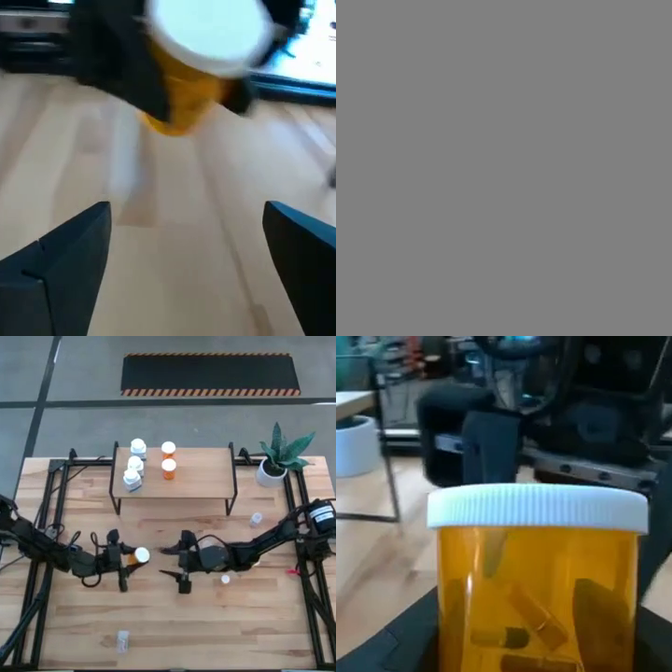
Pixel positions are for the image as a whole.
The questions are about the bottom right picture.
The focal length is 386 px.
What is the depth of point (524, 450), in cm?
19.0
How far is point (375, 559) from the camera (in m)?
0.376
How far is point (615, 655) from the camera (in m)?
0.071
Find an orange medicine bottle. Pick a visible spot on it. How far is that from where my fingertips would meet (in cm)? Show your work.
Where the fingertips would meet: pixel (518, 596), depth ≈ 11.0 cm
Orange medicine bottle: pixel (533, 627), depth ≈ 7.1 cm
Ahead = object depth - fingertip depth = 7.1 - 11.0 = -3.9 cm
Right of the fingertips ≈ -0.1 cm
Down from the fingertips ≈ -0.1 cm
Straight-line distance = √(ahead² + right² + down²) = √((-3.9)² + (-0.1)² + (-0.1)²) = 3.9 cm
